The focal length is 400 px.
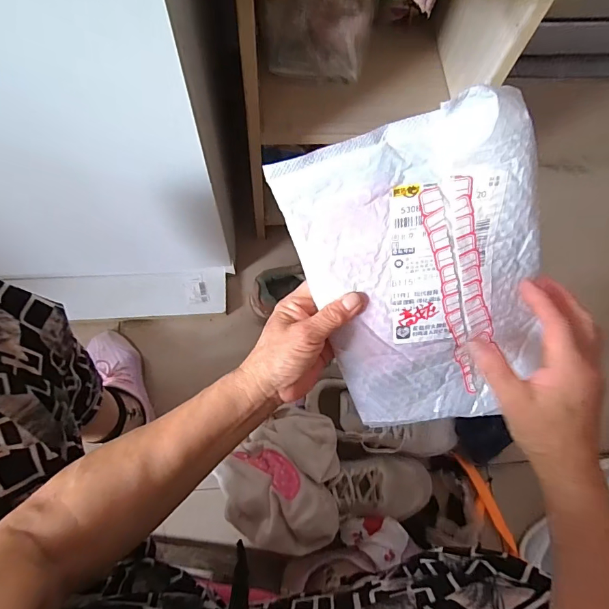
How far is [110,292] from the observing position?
0.675 m

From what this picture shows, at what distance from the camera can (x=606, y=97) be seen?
1.027 meters

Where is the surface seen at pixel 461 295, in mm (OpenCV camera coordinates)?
(124, -7, 315)

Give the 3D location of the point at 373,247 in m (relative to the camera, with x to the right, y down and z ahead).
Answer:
(0.051, -0.042, 0.297)

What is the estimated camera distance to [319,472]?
517 mm

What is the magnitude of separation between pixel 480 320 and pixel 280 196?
7.50 inches

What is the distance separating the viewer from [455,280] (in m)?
0.310

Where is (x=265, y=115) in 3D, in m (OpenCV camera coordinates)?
(-0.050, -0.248, 0.522)

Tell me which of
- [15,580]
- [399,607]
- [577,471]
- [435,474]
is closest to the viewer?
[15,580]

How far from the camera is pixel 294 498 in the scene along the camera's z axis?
501 millimetres

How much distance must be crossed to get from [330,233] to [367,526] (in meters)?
0.445

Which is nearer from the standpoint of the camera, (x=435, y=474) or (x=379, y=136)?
(x=379, y=136)

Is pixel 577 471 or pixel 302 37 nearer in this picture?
pixel 577 471

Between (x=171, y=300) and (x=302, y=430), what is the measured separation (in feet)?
1.063

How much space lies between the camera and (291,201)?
0.286 m

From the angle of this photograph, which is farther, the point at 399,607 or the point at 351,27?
the point at 351,27

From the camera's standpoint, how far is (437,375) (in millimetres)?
357

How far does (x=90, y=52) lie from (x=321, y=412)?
2.072ft

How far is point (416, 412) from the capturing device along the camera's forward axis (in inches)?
14.47

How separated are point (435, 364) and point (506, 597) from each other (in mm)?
180

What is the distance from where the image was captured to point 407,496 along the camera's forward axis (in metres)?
0.583

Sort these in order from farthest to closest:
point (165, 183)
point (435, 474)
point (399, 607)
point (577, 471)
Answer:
point (165, 183) → point (435, 474) → point (399, 607) → point (577, 471)

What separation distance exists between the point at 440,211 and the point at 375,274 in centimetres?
6.5
